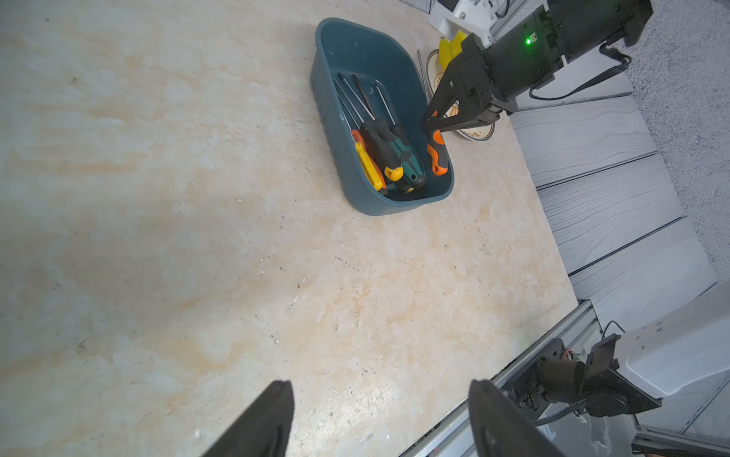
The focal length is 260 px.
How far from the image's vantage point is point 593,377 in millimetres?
349

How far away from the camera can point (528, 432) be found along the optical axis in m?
0.065

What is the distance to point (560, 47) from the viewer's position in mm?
233

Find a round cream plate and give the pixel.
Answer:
(474, 133)

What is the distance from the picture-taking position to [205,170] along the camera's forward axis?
0.260 meters

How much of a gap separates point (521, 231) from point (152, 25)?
2.142 ft

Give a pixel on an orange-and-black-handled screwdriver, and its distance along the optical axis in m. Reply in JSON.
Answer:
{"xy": [437, 155], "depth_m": 0.357}

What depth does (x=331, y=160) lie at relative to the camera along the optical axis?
0.343 metres

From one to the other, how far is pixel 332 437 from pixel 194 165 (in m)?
0.290

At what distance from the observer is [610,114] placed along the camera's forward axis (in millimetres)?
566

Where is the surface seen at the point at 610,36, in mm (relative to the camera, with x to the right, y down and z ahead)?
(209, -169, 225)

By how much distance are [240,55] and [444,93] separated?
0.252m

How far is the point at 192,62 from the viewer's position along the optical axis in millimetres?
280

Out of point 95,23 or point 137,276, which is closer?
point 137,276

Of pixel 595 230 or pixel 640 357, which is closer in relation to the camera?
pixel 640 357

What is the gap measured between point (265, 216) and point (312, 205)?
57 millimetres

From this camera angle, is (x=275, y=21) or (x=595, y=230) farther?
(x=595, y=230)

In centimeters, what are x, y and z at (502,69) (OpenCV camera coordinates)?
(13.0, -16.1, 25.6)

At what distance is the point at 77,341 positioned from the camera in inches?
7.31

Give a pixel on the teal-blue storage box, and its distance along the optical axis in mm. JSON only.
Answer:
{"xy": [357, 46], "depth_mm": 366}
